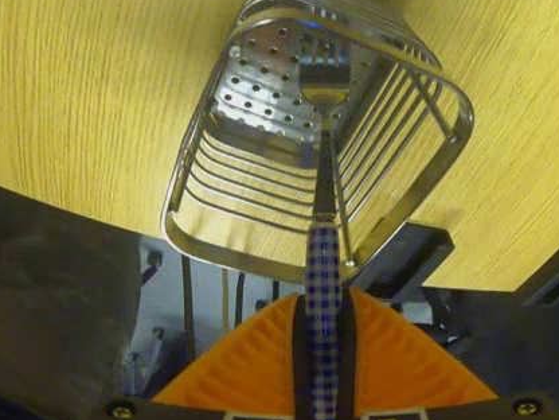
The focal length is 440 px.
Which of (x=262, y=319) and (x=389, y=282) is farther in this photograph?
(x=389, y=282)

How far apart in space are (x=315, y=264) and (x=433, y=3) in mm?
154

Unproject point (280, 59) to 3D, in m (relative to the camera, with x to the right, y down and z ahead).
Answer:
(-0.001, -0.080, 0.196)

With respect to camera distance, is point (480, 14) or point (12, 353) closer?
point (480, 14)

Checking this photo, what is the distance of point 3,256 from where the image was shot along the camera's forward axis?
433mm

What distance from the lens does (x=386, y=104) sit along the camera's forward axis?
0.22 meters

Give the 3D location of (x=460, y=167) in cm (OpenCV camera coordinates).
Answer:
(11.3, -2.7, 25.8)

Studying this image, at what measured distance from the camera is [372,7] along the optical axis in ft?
0.55

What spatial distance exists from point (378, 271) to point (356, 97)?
158 millimetres

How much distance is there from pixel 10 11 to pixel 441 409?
0.875ft

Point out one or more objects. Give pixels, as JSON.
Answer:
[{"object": "fork", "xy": [324, 251]}, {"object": "wire cutlery holder", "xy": [304, 125]}]

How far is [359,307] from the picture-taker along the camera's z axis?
135 millimetres

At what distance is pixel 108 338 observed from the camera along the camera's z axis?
46.3 centimetres

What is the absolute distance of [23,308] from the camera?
39.7cm

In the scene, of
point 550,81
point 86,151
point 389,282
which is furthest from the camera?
point 389,282

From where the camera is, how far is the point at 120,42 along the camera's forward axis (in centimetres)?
20.2

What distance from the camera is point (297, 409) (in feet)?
0.29

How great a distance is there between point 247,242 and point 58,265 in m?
0.28
